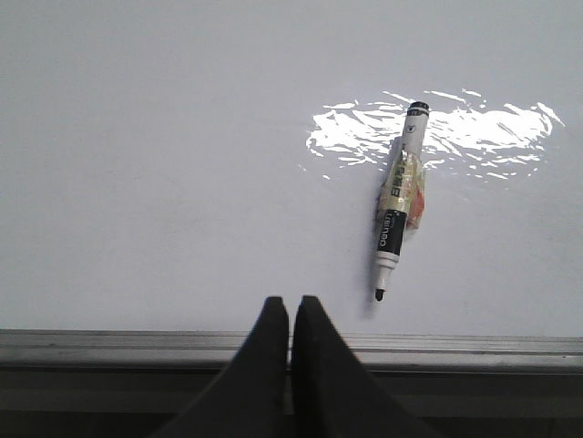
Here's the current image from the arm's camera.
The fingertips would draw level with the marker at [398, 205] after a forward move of 0.167 m.
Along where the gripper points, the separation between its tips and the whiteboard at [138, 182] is 0.196 m.
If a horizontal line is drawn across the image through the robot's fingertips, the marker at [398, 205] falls above it.
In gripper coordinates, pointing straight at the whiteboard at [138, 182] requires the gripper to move down.
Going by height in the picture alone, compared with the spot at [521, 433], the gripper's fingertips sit higher.
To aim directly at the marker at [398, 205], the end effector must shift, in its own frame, down.
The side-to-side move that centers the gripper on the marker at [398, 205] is 0.070 m to the right.
